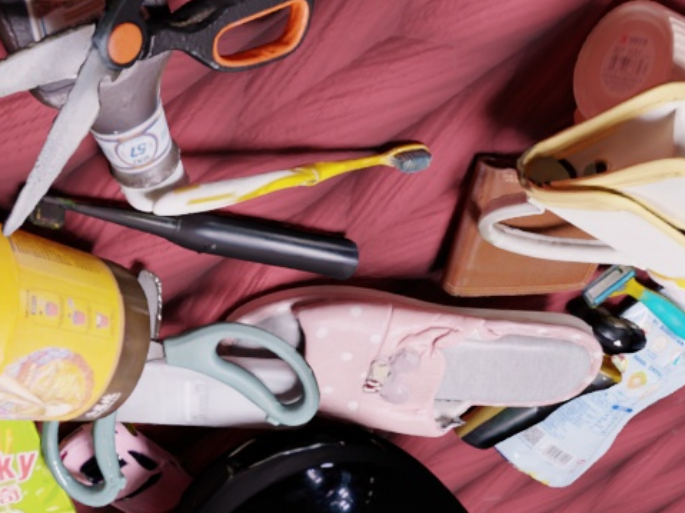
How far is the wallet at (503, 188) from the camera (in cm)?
87.8
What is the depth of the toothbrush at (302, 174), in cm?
74.5
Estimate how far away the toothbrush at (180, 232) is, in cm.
76.4
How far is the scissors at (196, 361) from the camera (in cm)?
81.4
